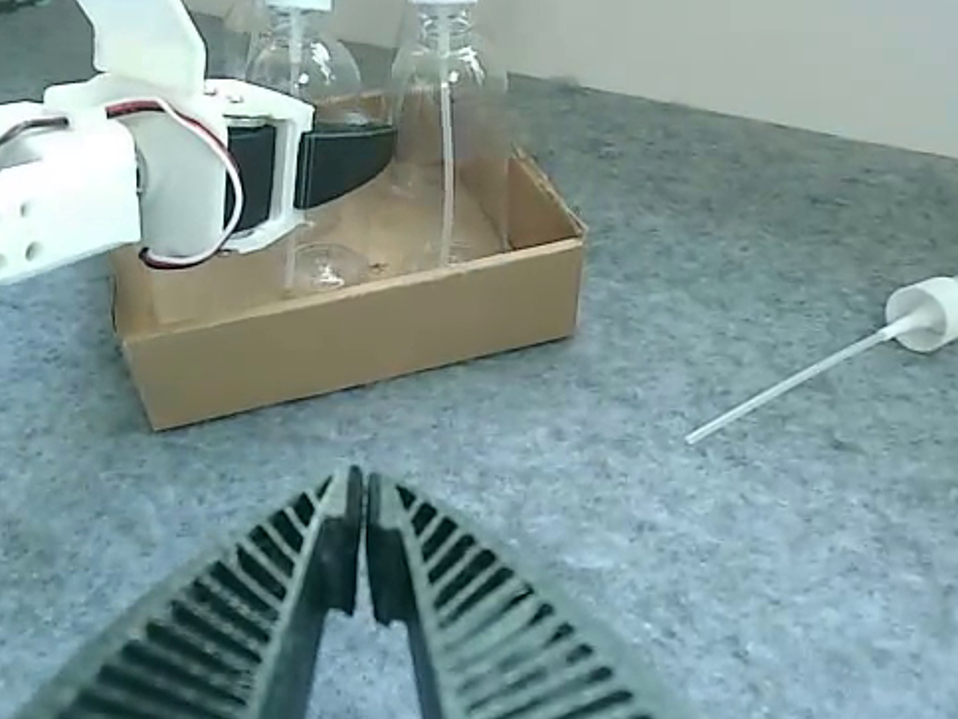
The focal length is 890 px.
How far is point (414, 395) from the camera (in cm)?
30.4
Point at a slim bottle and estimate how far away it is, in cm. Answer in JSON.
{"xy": [246, 24], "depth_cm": 33.3}
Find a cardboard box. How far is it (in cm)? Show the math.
Position in the image: (216, 341)
Opposite edges: (122, 347), (582, 236)
Span in pixels = √((582 - 122)² + (347 - 236)²) = 473 px
Real span ≈ 15.3 cm
Depth = focal length · real span / span in pixels = 890 · 15.3 / 473 = 28.8 cm
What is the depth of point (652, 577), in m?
0.24
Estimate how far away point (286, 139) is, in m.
0.26
